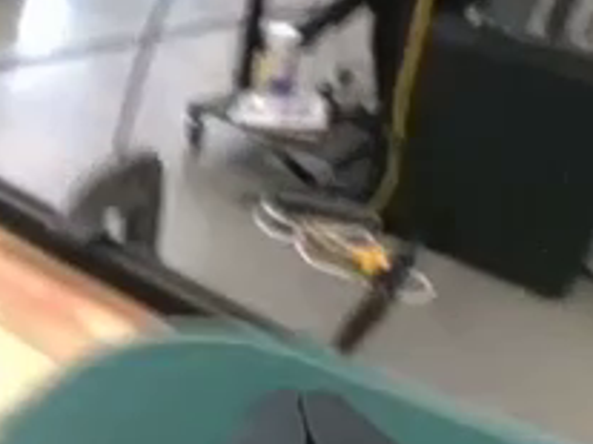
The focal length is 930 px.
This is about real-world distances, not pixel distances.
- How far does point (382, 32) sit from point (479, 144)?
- roughly 0.61 metres
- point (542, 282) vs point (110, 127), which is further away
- point (110, 127)
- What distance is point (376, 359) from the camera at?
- roughly 2.03 metres
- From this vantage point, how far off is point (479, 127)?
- roughly 2.39 metres
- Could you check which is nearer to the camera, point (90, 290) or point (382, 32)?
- point (90, 290)
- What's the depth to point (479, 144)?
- roughly 2.41 metres
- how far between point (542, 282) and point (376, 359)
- roughly 0.63 metres
